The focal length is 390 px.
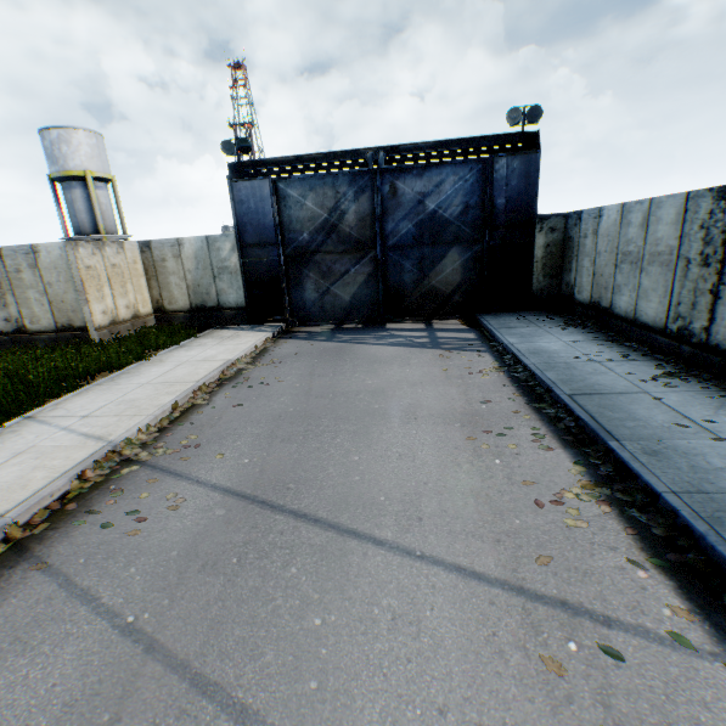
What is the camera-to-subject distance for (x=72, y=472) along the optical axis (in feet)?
18.2

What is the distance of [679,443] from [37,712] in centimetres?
729

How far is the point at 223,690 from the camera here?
2848mm

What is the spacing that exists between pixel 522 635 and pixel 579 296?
12.2 m

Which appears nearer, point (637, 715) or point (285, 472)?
point (637, 715)

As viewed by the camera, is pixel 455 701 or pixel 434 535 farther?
pixel 434 535

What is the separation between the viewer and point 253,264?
50.3ft

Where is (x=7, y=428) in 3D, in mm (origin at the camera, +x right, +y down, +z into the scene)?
(-6739, 1242, 7239)

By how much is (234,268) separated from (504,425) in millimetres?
12581

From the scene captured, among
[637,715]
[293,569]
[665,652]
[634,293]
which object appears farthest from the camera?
[634,293]

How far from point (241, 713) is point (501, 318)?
13.4 m

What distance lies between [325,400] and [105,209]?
3286cm

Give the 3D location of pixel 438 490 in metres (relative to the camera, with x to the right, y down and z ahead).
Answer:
(0.96, 1.63, 4.99)

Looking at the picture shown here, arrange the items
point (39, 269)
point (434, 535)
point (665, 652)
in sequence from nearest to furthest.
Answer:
point (665, 652) → point (434, 535) → point (39, 269)

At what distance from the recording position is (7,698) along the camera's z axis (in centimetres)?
286

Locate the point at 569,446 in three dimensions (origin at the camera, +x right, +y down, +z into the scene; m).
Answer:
(3.06, 1.24, 5.82)

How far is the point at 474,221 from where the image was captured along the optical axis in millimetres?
14266

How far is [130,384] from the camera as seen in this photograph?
368 inches

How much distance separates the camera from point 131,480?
18.4ft

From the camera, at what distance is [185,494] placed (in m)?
5.23

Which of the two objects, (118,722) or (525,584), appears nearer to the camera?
(118,722)

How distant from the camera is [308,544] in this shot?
4215mm

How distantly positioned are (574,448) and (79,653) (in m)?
6.16
